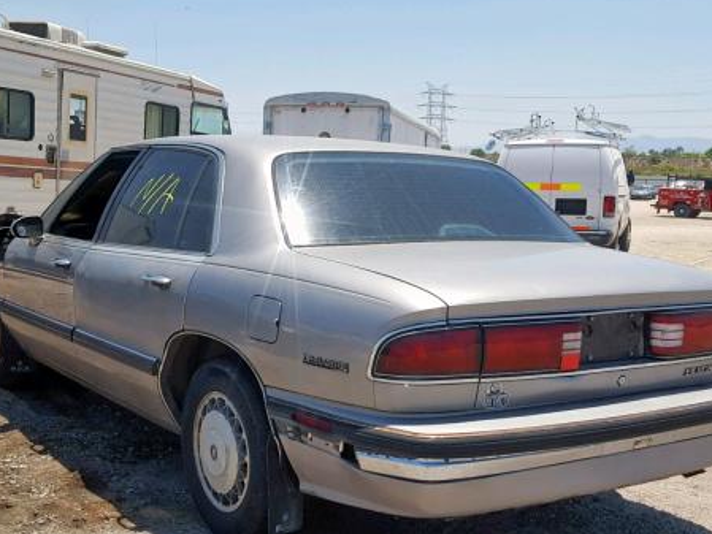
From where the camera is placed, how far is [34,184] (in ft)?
36.4

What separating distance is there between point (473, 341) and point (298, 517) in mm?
1016

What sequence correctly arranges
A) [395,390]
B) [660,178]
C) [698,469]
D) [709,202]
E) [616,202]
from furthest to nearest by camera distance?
[660,178], [709,202], [616,202], [698,469], [395,390]

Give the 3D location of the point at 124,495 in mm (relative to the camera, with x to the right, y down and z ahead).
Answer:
(-1034, 1020, 4171)

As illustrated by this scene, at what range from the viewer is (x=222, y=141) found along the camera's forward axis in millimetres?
4245

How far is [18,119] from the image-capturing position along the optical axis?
422 inches

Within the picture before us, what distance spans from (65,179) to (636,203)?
156 ft

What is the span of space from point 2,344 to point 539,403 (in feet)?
12.4

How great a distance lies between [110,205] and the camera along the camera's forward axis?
15.6 ft

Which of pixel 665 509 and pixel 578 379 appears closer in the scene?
pixel 578 379

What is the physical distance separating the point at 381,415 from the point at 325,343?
0.31 m

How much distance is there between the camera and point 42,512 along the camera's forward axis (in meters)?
3.92

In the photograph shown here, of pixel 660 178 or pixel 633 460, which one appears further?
pixel 660 178

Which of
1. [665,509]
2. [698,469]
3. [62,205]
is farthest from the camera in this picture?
[62,205]

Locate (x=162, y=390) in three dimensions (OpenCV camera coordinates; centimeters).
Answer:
(-82, 53, 399)

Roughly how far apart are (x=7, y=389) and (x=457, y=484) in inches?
152

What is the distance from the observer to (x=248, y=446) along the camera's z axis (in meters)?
3.46

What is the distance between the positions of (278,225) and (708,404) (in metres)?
1.74

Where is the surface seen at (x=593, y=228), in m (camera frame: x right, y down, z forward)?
(3.70, -0.59, 14.73)

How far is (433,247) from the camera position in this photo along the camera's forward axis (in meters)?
3.73

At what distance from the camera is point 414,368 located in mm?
2955

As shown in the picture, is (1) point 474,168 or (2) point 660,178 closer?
(1) point 474,168

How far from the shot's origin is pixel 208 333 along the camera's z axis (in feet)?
11.9
